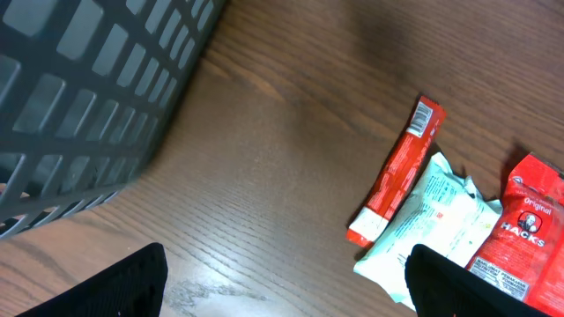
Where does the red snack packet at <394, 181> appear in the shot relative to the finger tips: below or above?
In the shot, the red snack packet at <394, 181> is above the finger tips.
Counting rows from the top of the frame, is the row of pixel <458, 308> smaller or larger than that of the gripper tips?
The row number is larger for pixel <458, 308>.
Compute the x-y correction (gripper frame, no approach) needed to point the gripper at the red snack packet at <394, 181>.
To line the gripper up with the red snack packet at <394, 181> in its own frame, it should move 10.4 cm right and 6.5 cm down.
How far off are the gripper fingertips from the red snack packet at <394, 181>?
Around 20.2 cm to the red snack packet at <394, 181>.
